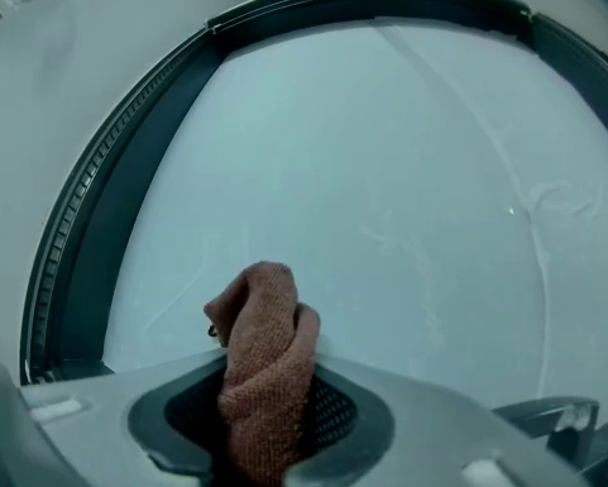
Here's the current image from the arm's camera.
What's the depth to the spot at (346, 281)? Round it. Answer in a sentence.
Its depth is about 12 centimeters.
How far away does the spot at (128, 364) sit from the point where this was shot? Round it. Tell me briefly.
12 centimeters, roughly.
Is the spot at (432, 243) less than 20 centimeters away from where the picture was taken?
yes
